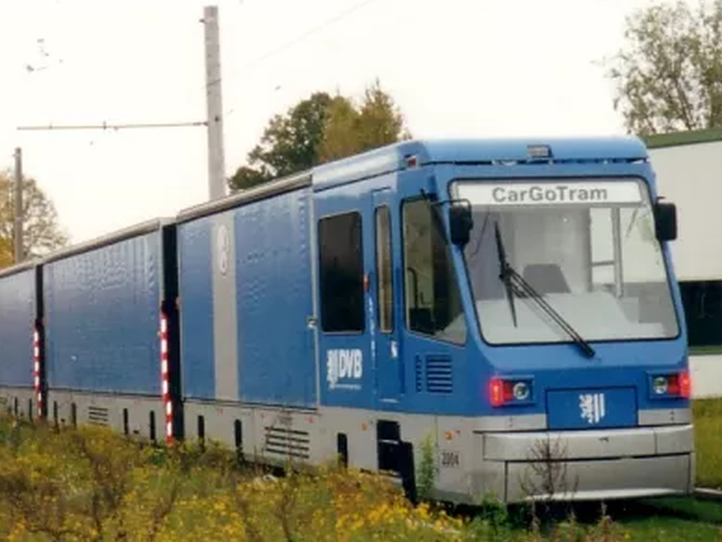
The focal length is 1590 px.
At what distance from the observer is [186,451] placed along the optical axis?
2056 centimetres

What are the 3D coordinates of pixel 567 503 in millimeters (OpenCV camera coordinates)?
(1770, 1999, 14012)

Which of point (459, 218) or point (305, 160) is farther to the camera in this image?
point (305, 160)

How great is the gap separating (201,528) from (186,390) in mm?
9590

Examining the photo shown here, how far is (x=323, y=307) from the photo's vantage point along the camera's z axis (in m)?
16.0

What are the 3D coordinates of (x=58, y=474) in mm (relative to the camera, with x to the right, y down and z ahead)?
(-3599, 2412, 19020)

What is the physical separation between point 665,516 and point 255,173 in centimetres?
6569

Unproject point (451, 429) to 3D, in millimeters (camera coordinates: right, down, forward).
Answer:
(741, 1295, 13242)

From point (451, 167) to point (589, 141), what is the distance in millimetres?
1356

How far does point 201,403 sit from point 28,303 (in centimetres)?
1432

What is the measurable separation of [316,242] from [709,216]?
19.6 meters

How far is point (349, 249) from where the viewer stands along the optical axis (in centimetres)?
1532

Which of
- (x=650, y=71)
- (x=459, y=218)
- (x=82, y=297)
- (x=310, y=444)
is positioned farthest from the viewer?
(x=650, y=71)

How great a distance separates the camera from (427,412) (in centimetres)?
1363

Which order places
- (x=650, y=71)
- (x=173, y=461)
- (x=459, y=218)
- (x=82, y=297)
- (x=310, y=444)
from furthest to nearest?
1. (x=650, y=71)
2. (x=82, y=297)
3. (x=173, y=461)
4. (x=310, y=444)
5. (x=459, y=218)

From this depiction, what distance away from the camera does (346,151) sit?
64.9m

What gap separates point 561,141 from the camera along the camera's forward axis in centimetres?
1398

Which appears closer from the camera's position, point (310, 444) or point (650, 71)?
point (310, 444)

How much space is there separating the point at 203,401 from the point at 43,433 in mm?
6337

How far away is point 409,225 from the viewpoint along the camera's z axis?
1392 centimetres

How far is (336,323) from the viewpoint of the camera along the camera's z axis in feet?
51.3

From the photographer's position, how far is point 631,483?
43.3ft

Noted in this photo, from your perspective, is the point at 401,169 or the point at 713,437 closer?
the point at 401,169
